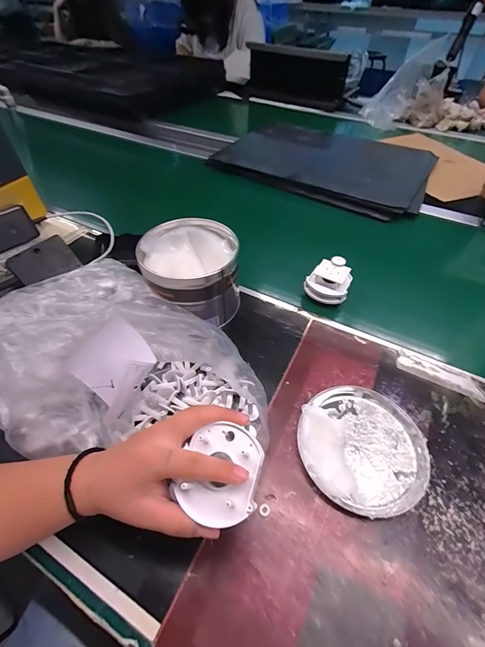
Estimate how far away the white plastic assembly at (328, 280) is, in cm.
46.5
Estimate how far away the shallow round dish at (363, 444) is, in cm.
31.7
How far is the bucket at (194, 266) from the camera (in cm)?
42.6
